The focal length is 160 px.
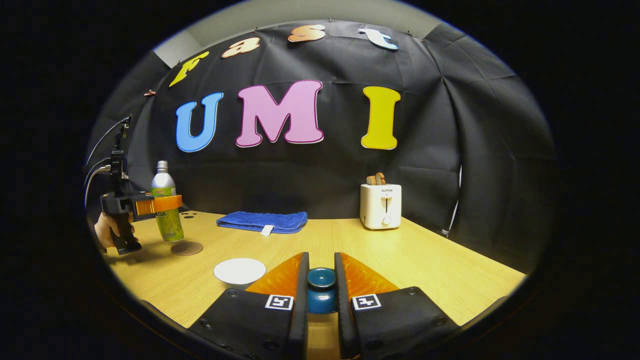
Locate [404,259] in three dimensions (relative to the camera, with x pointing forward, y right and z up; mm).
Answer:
(269, 175, -181)

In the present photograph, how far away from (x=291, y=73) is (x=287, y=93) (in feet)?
0.402

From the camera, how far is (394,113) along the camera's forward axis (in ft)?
1.811

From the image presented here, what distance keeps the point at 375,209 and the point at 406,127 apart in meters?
0.419

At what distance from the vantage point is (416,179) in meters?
0.591

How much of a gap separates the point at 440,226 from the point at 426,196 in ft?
0.568

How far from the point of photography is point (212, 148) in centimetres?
61.2

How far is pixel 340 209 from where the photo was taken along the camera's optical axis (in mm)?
683

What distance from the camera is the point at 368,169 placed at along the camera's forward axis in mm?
648

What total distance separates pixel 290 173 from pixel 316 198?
0.526ft

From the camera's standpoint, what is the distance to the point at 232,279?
152 mm

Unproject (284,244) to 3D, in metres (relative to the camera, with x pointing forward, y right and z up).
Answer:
(0.406, -0.102, -0.189)

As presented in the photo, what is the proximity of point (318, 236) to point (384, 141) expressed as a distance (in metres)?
0.486

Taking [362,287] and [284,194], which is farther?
[284,194]

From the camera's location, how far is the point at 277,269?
106 millimetres

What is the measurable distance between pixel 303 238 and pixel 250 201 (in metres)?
0.364

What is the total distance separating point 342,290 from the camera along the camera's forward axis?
76 mm

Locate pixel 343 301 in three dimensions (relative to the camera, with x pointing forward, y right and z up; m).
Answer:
(0.064, 0.012, -0.072)

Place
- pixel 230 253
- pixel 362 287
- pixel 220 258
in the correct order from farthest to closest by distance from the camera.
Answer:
pixel 230 253, pixel 220 258, pixel 362 287

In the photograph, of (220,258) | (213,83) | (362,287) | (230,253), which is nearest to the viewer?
(362,287)

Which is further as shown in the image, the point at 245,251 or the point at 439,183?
the point at 439,183

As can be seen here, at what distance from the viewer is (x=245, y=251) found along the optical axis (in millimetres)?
336

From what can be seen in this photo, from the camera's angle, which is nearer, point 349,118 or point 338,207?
point 349,118
